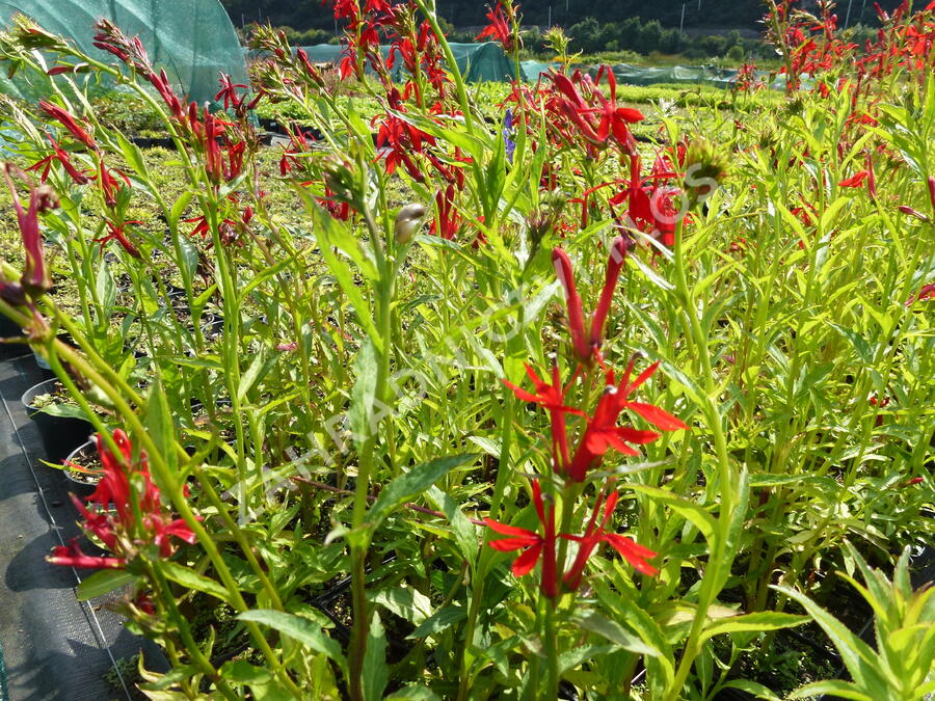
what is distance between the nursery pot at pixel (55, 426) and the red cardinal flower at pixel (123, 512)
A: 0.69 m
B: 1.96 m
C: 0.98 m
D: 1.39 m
C: 0.98 m
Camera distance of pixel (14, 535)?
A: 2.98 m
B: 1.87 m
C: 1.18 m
C: 1.18 m
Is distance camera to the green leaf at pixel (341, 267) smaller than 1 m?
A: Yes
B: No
A: Yes
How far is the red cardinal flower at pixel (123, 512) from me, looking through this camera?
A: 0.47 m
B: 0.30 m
A: 0.47 m
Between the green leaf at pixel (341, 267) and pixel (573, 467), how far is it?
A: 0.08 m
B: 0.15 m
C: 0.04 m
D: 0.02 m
B: 0.15 m
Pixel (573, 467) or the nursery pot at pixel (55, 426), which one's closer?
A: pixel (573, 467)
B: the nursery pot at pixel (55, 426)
A: pixel (573, 467)
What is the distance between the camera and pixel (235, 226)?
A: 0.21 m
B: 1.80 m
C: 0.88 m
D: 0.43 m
C: 0.88 m
